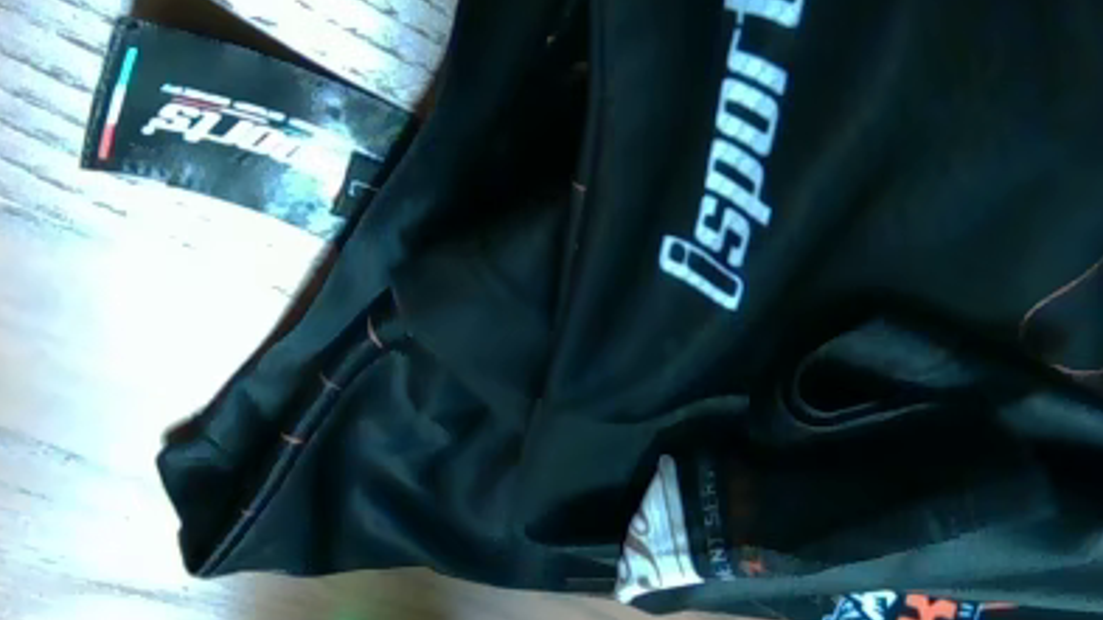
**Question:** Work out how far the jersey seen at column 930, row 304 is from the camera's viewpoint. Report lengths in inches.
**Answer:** 6 inches from the camera.

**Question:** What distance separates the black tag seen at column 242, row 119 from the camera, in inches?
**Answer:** The depth is 6 inches.

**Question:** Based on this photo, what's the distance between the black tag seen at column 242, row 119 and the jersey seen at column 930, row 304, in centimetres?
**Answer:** I'd say 12 centimetres.

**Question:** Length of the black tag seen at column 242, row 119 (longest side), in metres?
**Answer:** Roughly 0.05 metres.

